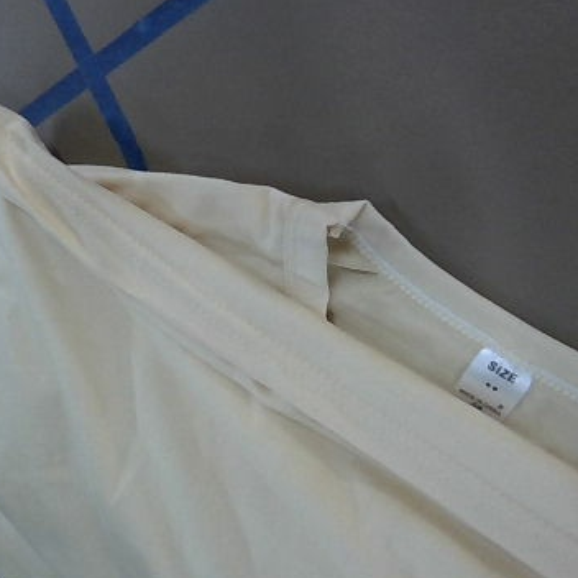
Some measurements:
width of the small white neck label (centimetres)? Close to 2.1 cm.
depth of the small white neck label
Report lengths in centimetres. The small white neck label sits about 27.0 cm away.
